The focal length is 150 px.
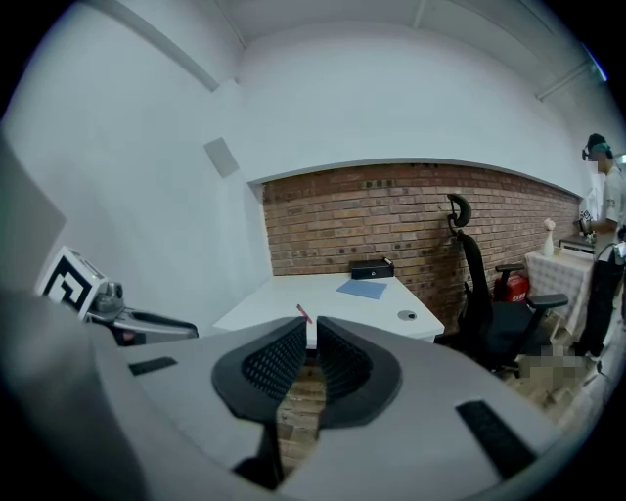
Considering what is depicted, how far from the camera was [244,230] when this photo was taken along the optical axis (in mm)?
836

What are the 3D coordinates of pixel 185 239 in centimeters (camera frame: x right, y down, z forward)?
(-60.0, -3.6, 57.9)

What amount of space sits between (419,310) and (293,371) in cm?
55.2

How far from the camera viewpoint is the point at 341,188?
90.6cm

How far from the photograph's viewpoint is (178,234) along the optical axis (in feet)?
1.784

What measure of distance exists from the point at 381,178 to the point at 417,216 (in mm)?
340

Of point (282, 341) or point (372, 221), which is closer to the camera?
point (282, 341)

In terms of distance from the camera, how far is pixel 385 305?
0.515m

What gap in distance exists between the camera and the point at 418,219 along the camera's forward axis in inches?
33.02

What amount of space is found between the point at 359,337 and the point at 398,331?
0.430 m

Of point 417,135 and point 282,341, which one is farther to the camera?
point 417,135

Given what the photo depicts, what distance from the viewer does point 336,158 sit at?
2.441 ft

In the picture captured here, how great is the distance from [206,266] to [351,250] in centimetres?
86.0

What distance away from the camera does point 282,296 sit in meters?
0.714

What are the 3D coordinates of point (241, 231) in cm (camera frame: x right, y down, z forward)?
(-42.3, -9.3, 83.9)

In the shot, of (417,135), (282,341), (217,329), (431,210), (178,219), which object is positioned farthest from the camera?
(431,210)

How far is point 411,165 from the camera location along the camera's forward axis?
0.800 metres
